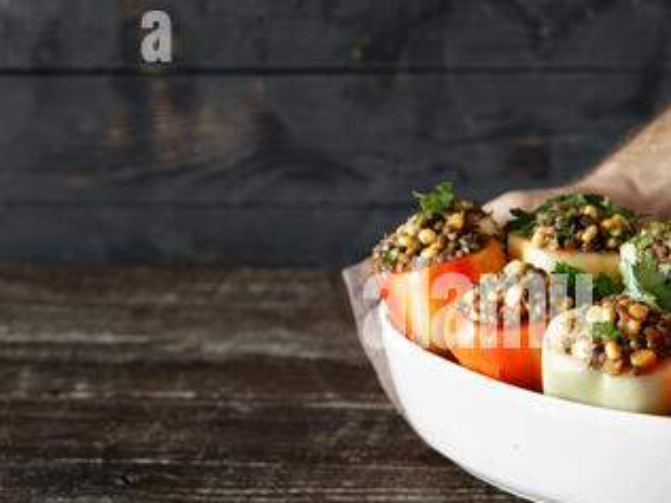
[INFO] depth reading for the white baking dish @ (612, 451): 34.1 inches.
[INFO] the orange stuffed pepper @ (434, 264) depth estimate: 38.8 inches.
